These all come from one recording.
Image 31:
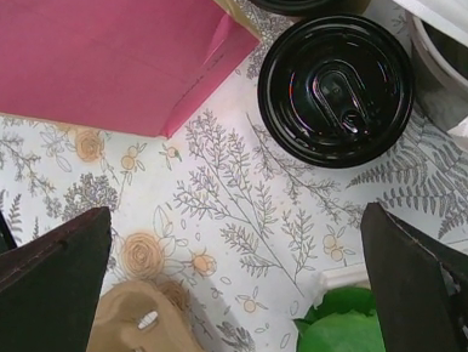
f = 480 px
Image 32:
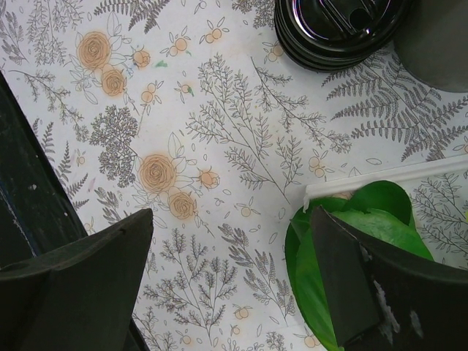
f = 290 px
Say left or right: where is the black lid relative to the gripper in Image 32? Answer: Right
